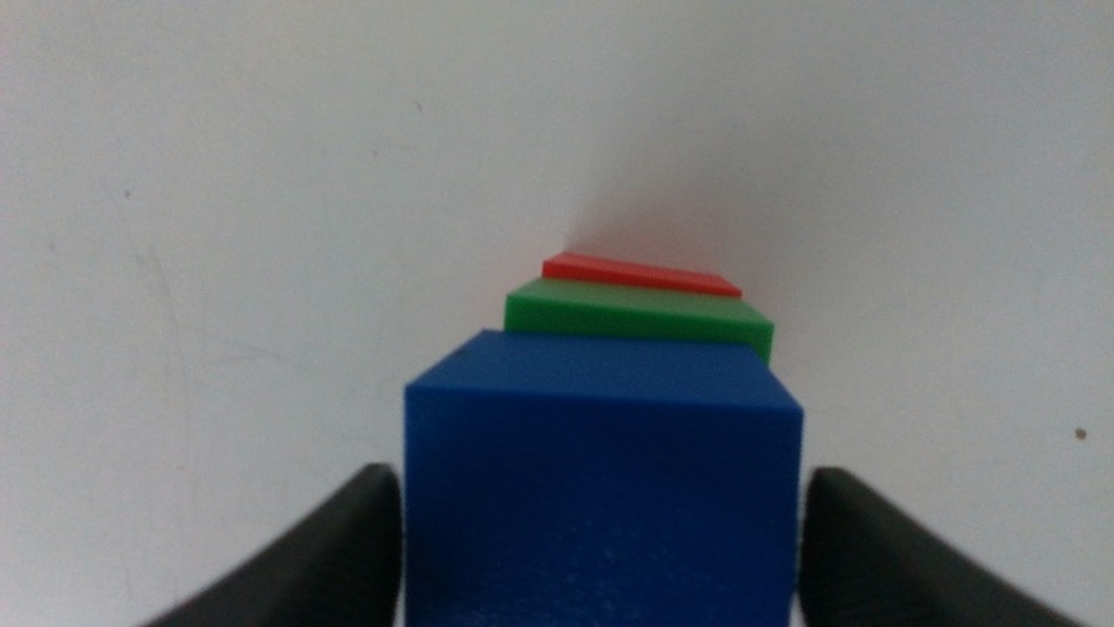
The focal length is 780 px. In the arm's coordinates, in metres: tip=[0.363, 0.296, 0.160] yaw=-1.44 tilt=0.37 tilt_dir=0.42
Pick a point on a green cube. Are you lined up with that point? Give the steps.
Green cube: pixel (554, 305)
Where the gripper would land: (593, 530)
Offset right in the image ≈ -0.011 m
Offset up in the image ≈ 0.035 m
Image right, in the arm's axes = (cos(yaw), sin(yaw)) = (cos(-1.44), sin(-1.44)) = (0.130, -0.991)
Image up, in the arm's axes = (-sin(yaw), cos(yaw)) = (0.991, 0.130)
Move = offset right · image right + offset up · image up = -0.011 · (0.130, -0.991) + 0.035 · (0.991, 0.130) = (0.033, 0.015) m
Target = tip + move = (0.363, 0.296) + (0.033, 0.015) = (0.396, 0.311) m
Length of the move = √(0.033² + 0.015²) = 0.036 m
Lined up (within 0.02 m)? 0.036 ≥ 0.02, so no
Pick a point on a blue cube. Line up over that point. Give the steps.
Blue cube: pixel (601, 476)
Where the gripper would land: (593, 530)
Offset right in the image ≈ 0.002 m
Offset up in the image ≈ 0.011 m
Image right, in the arm's axes = (cos(yaw), sin(yaw)) = (cos(-1.44), sin(-1.44)) = (0.130, -0.991)
Image up, in the arm's axes = (-sin(yaw), cos(yaw)) = (0.991, 0.130)
Move = offset right · image right + offset up · image up = 0.002 · (0.130, -0.991) + 0.011 · (0.991, 0.130) = (0.011, -0.001) m
Target = tip + move = (0.363, 0.296) + (0.011, -0.001) = (0.374, 0.295) m
Length of the move = √(0.011² + (-0.001)²) = 0.011 m
Lined up to begin with (within 0.02 m)? 0.011 < 0.02, so yes
